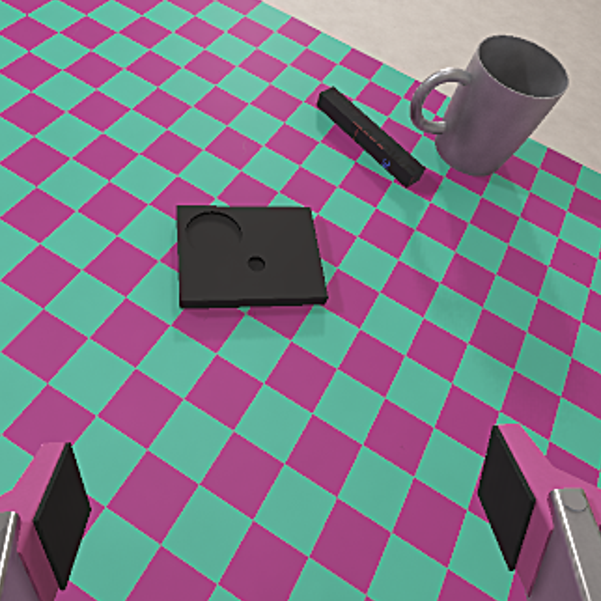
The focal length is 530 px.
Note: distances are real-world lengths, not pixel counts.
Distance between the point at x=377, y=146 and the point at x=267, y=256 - 14.6 cm
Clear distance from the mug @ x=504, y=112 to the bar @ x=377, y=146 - 2.0 cm
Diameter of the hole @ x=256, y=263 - 1.2 cm
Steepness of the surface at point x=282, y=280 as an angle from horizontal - 0°
